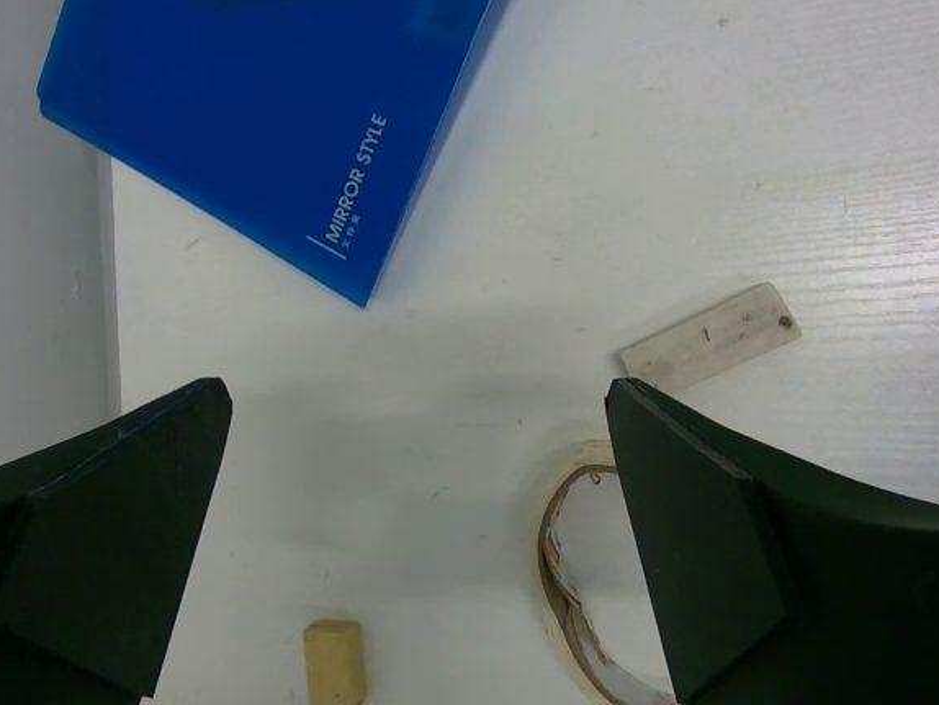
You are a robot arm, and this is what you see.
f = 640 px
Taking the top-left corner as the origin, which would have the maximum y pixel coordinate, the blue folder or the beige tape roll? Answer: the beige tape roll
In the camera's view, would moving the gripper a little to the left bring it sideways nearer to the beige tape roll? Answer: no
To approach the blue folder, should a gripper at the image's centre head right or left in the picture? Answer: left
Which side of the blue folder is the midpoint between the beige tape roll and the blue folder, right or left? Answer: right
